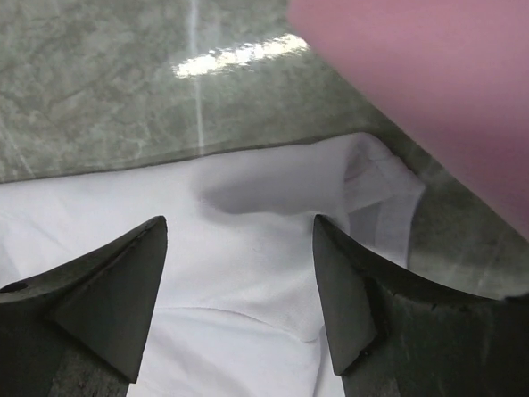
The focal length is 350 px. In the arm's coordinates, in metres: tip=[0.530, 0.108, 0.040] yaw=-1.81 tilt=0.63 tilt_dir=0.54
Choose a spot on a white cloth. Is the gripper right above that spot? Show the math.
White cloth: pixel (236, 327)
Spot straight below the gripper: (254, 208)
Gap right in the image ≈ -0.009 m
Gap up in the image ≈ -0.079 m
Image right, in the arm's axes = (cos(yaw), sin(yaw)) = (cos(-1.81), sin(-1.81)) = (-0.237, -0.972)
Image up, in the arm's axes = (-sin(yaw), cos(yaw)) = (0.972, -0.237)
Move = gap right × image right + gap up × image up = -0.009 × (-0.237, -0.972) + (-0.079) × (0.972, -0.237) = (-0.075, 0.027) m
Goal = tip + move = (0.530, 0.108) + (-0.075, 0.027) = (0.455, 0.135) m
Length of the move = √((-0.075)² + 0.027²) = 0.080 m
Lined up (within 0.02 m)? 0.080 ≥ 0.02, so no
